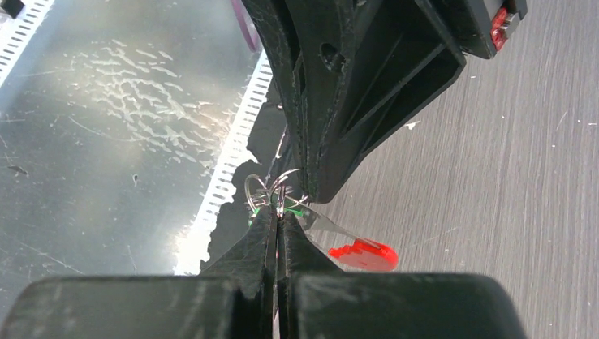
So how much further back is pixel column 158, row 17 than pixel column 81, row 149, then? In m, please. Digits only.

0.068

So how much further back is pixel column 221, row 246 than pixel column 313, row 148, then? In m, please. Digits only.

0.291

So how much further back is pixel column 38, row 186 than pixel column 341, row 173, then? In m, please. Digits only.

0.281

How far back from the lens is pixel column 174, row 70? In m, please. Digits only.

0.490

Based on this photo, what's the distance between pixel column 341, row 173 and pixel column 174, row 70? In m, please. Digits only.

0.415

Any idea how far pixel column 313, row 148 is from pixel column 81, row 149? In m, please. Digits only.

0.435

